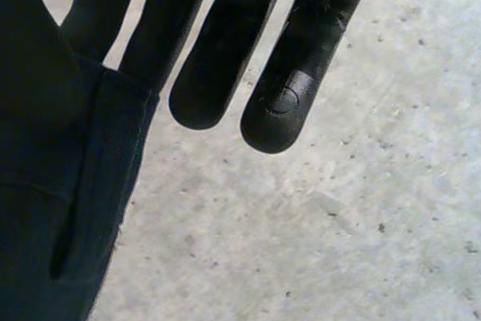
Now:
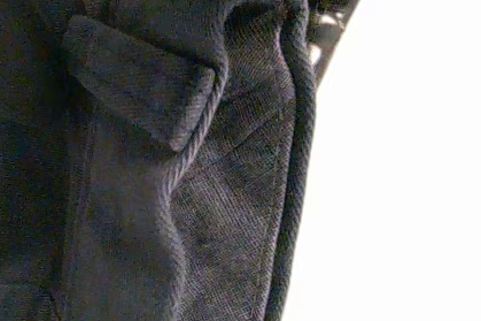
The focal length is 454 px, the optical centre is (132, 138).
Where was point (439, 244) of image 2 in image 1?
[314, 284]
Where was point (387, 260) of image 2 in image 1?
[275, 312]
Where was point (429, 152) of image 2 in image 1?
[284, 198]
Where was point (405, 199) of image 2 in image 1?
[275, 247]
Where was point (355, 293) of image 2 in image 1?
out of view
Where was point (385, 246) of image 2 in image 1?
[269, 298]
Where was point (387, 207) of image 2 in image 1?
[262, 259]
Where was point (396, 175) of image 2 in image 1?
[262, 226]
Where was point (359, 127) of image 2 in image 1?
[219, 187]
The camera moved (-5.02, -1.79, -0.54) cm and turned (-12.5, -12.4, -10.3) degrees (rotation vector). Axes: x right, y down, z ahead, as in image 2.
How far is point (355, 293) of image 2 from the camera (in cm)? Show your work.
Match in image 1: out of view, so can't triangulate
Estimated depth ~ 59.3 cm
